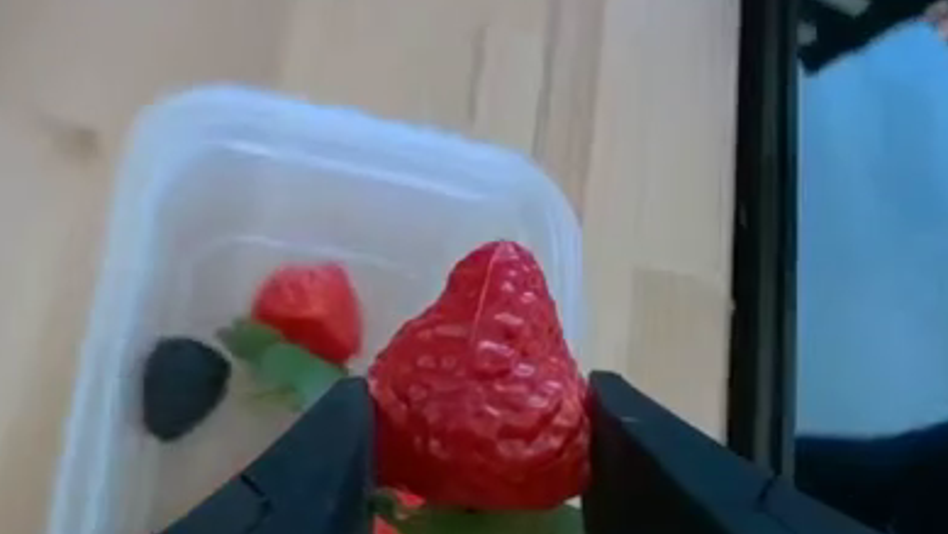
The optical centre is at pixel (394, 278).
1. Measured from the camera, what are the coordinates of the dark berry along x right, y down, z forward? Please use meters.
(-0.056, 0.030, 0.211)
